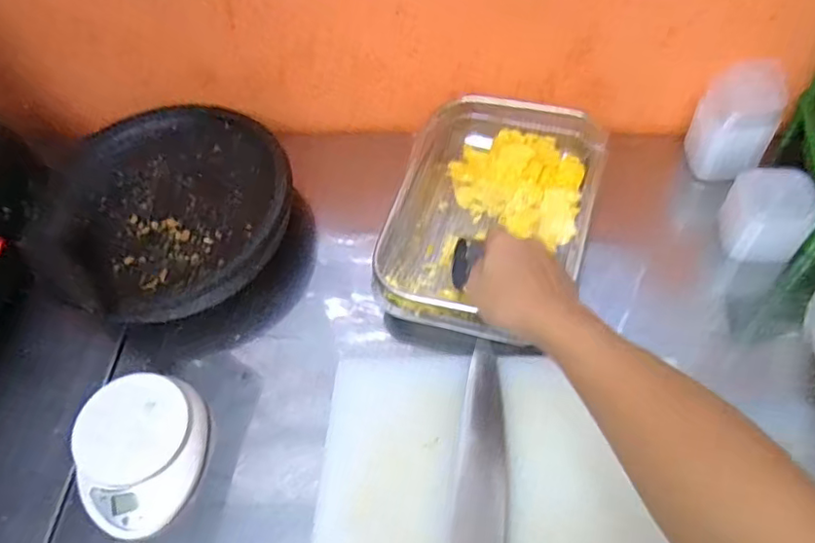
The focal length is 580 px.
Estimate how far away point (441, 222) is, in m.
0.612
